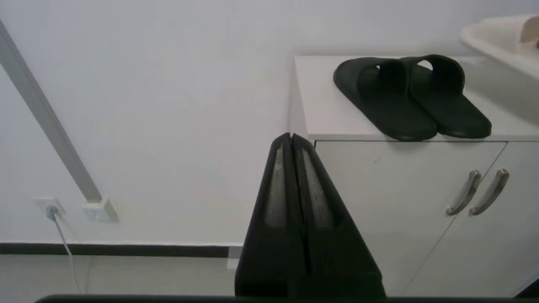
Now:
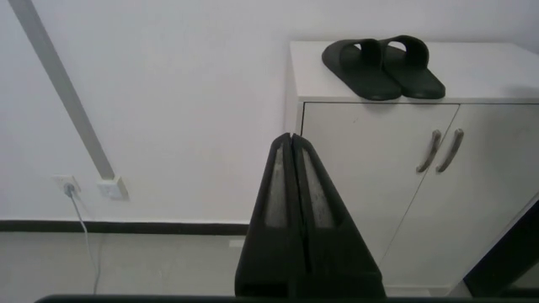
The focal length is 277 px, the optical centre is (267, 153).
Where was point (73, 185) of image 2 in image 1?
[57, 207]
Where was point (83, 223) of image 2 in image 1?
[67, 246]
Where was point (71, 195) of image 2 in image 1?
[54, 218]
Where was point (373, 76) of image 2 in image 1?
[400, 107]
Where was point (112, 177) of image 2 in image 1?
[99, 200]
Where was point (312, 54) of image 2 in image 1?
[322, 73]
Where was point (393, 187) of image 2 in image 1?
[417, 230]
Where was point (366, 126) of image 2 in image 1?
[390, 167]
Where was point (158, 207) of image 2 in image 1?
[150, 229]
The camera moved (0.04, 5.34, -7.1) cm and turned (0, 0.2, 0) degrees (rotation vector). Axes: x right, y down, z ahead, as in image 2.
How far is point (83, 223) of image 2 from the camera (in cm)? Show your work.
In image 1: (67, 246)
Lens distortion: small
Without the rotation = (67, 246) rotated by (0, -0.2, 0) degrees = (66, 246)
Disparity in y = 246 − 223 = 23 px
Pixels from centre = 246 − 153 = 93 px
Depth = (focal length × move down − pixels from centre × move ahead) / disparity = (277 × 5.34 − 93 × (-7.1)) / 23 = (1479.18 − (-660.3)) / 23 = 2139.48 / 23 = 93.0 cm
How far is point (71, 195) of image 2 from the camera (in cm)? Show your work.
In image 1: (54, 218)
Lens distortion: small
Without the rotation = (54, 218) rotated by (0, -0.2, 0) degrees = (52, 218)
Disparity in y = 218 − 195 = 23 px
Pixels from centre = 218 − 153 = 65 px
Depth = (focal length × move down − pixels from centre × move ahead) / disparity = (277 × 5.34 − 65 × (-7.1)) / 23 = (1479.18 − (-461.5)) / 23 = 1940.68 / 23 = 84.4 cm
